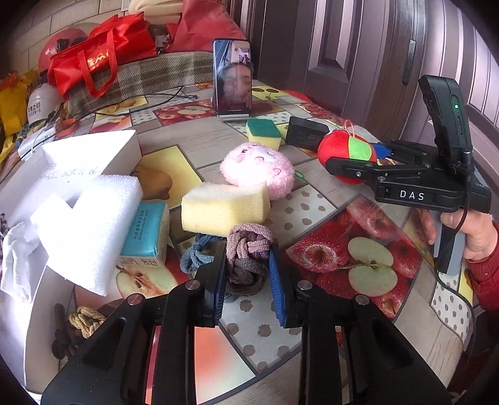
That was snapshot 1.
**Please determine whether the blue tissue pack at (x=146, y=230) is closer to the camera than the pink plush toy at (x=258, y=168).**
yep

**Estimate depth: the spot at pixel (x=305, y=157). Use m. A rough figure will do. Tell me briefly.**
Around 0.26 metres.

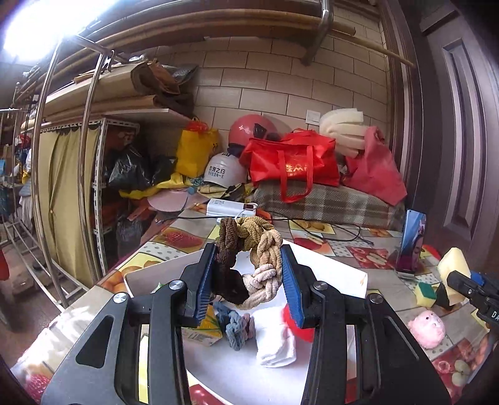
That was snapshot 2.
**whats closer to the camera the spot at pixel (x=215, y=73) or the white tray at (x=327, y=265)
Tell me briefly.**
The white tray at (x=327, y=265) is closest.

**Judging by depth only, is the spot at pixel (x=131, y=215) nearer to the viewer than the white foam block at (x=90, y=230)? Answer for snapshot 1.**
nope

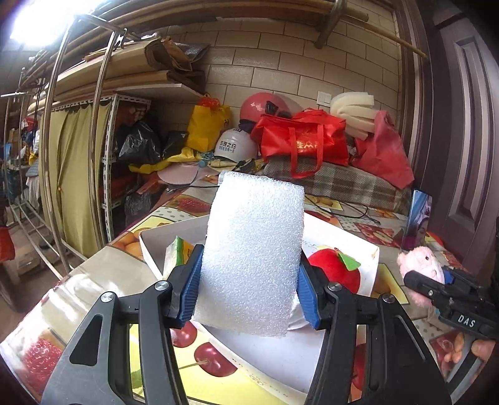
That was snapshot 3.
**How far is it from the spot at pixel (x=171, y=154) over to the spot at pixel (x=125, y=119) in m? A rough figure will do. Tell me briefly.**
Estimated: 0.34 metres.

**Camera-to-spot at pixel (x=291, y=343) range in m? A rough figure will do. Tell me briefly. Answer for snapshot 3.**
I'd say 0.15 metres.

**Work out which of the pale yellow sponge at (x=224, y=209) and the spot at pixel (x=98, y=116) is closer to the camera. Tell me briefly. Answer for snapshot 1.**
It's the pale yellow sponge at (x=224, y=209).

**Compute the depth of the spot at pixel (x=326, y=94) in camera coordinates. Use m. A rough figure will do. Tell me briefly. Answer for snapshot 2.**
I'd say 0.94 metres.

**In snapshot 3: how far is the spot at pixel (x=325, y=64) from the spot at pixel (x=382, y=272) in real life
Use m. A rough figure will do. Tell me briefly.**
About 1.14 metres, straight-line.

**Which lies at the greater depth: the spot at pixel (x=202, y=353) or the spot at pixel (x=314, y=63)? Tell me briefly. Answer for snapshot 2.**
My answer is the spot at pixel (x=314, y=63).

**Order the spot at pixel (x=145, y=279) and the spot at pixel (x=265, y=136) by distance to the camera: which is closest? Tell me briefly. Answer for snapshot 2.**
The spot at pixel (x=145, y=279) is the nearer one.

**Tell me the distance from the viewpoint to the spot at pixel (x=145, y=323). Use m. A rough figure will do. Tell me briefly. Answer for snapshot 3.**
It's roughly 0.05 metres from the lens.

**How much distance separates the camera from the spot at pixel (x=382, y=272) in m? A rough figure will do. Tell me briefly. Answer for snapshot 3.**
Close to 0.28 metres.

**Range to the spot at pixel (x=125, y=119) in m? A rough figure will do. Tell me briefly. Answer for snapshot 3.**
Estimated at 0.79 metres.

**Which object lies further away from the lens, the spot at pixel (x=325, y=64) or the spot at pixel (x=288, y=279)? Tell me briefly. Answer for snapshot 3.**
It's the spot at pixel (x=325, y=64).

